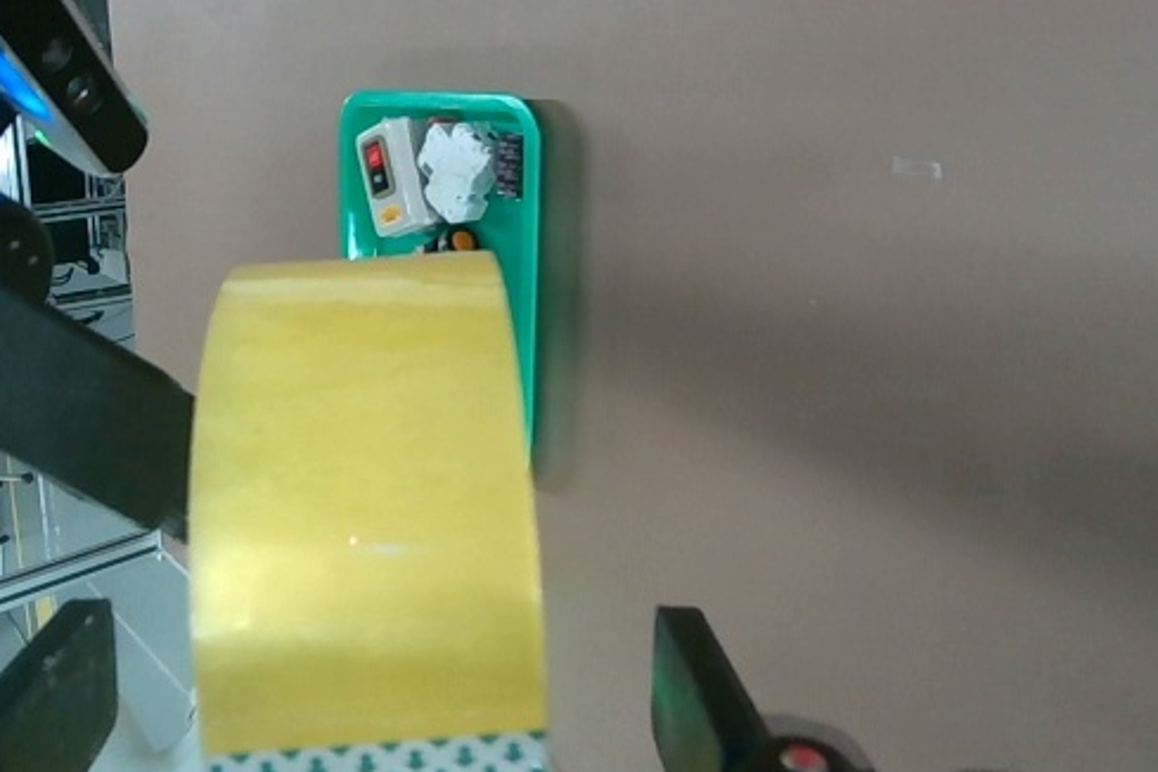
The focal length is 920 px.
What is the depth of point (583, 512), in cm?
78.0
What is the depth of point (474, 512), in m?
0.153
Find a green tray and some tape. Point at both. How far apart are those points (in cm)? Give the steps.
Green tray: pixel (507, 230), depth ≈ 77.5 cm
Tape: pixel (365, 597), depth ≈ 14.9 cm
Offset across the image ≈ 11.8 cm
Depth offset = 77.5 - 14.9 = 62.6 cm
Total distance = √(offset across the image² + depth offset²) = √(11.8² + 62.6²) = 63.7 cm
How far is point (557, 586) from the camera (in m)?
0.819
